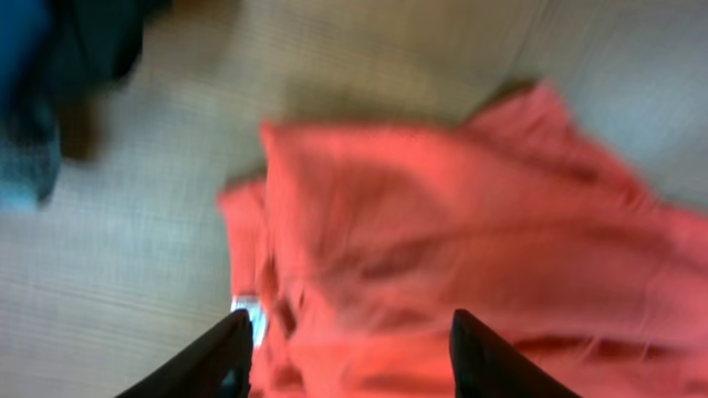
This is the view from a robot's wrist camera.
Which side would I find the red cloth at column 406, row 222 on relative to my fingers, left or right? right
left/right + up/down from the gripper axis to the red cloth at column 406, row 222 3.0 cm right and 2.8 cm down
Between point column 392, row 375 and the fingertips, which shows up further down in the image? point column 392, row 375
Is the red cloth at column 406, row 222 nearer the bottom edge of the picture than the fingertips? no
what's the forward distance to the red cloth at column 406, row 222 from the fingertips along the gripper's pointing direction 10.6 cm
